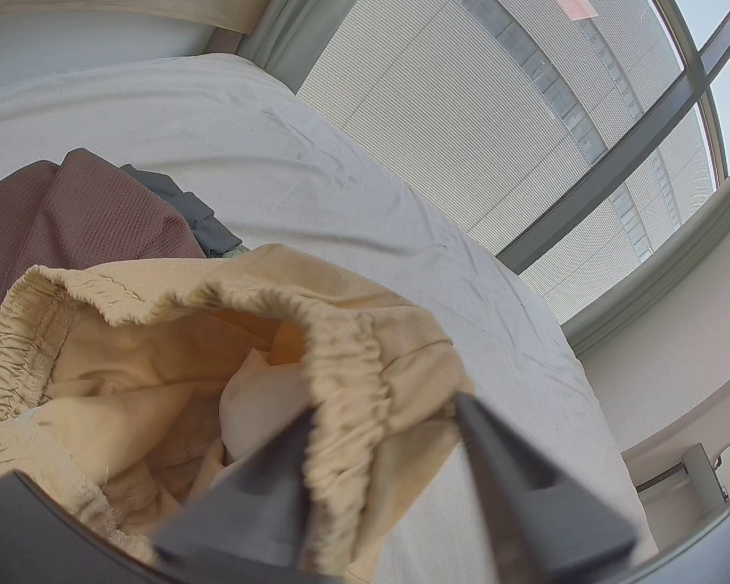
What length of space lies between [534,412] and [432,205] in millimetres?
809

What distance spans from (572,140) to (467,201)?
623 mm

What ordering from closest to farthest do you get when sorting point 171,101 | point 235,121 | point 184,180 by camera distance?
point 184,180, point 171,101, point 235,121

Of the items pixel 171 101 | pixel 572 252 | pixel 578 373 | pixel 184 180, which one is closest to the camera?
pixel 184 180

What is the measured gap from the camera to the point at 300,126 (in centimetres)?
66.2

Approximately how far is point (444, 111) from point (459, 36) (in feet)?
1.049

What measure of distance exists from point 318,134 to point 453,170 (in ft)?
2.293

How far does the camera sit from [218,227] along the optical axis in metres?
0.241

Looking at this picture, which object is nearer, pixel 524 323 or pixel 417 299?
pixel 417 299

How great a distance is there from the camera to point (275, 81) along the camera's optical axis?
0.768 metres

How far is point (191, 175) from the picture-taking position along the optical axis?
0.308m

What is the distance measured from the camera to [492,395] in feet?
1.480

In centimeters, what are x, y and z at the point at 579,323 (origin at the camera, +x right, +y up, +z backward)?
(137.5, -24.4, -148.3)

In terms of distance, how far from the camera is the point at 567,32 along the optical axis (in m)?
0.657

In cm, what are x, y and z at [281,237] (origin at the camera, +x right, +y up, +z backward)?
(-11.2, 7.1, -35.8)

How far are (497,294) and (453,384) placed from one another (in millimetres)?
866

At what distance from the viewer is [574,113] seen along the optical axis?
894 millimetres

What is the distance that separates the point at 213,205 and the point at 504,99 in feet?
3.975

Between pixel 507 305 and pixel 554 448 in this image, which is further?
pixel 507 305

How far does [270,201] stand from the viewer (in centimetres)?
38.6

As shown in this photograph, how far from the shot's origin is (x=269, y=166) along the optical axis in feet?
1.443

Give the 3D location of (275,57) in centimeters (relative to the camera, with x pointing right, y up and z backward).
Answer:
(-33.0, 79.6, -72.8)
